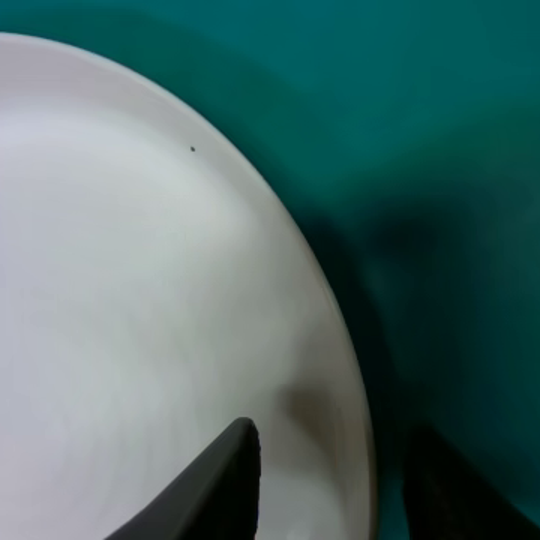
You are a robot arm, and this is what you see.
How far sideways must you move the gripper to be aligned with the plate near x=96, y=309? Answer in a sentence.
The lateral offset of the plate from the gripper fingertips is 5.8 cm left.
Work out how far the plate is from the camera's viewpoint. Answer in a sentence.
From the viewpoint of this photo, the plate is 12.1 cm away.
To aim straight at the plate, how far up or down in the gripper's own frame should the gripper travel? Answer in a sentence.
In gripper coordinates, the vertical delta from the gripper's pointing axis to the plate is 1.1 cm up.
